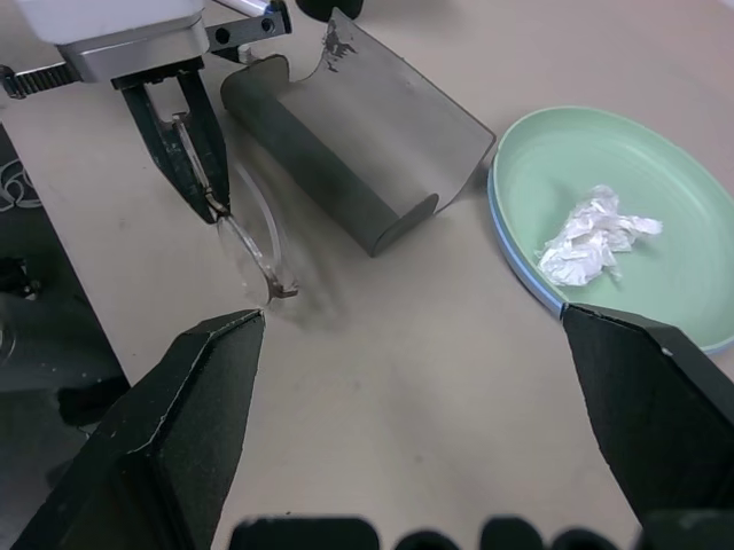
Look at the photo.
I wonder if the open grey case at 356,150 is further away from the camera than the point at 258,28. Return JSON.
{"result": true}
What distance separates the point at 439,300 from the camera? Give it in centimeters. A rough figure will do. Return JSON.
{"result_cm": 25}
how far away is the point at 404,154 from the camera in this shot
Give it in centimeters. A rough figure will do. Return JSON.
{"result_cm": 29}
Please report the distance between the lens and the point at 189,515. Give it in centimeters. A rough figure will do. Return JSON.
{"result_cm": 7}
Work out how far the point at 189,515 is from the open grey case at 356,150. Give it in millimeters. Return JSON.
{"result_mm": 247}
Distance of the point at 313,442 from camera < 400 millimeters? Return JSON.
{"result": true}
